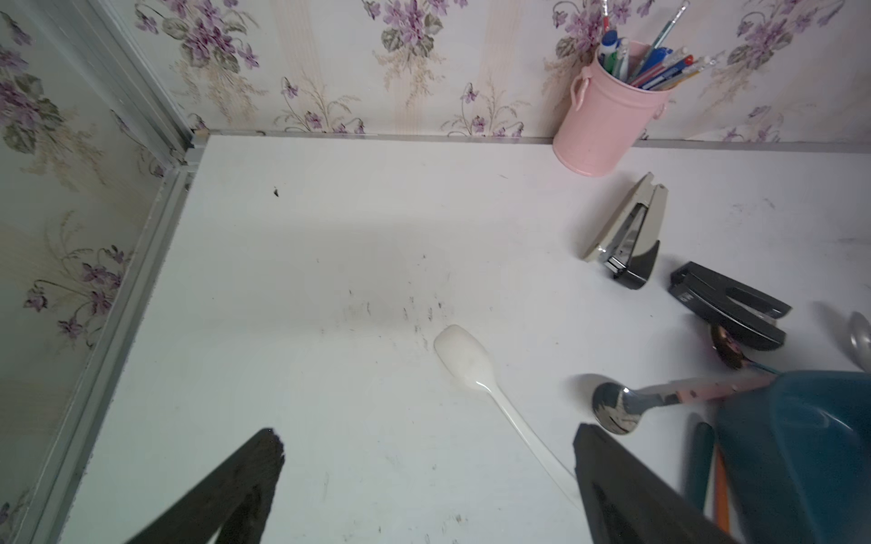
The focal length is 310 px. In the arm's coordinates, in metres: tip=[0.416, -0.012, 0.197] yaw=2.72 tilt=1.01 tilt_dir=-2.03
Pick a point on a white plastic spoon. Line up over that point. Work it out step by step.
White plastic spoon: pixel (464, 356)
Where the gripper would land: (420, 454)
Offset right in the picture ≈ 0.041 m
Offset up in the picture ≈ 0.077 m
Picture right, in the arm's axes = (cos(yaw), sin(yaw)) = (cos(2.72), sin(2.72)) = (-0.912, 0.409)
Picture up, in the arm's axes = (-sin(yaw), cos(yaw)) = (-0.409, -0.912)
Move = offset right × picture right + offset up × picture up = 0.041 × (-0.912, 0.409) + 0.077 × (-0.409, -0.912) = (-0.069, -0.053) m
Target = tip + move = (0.416, -0.012) + (-0.069, -0.053) = (0.347, -0.065) m
Length of the move = √((-0.069)² + (-0.053)²) = 0.087 m
Lined up before moving (within 0.02 m)? 0.087 ≥ 0.02, so no
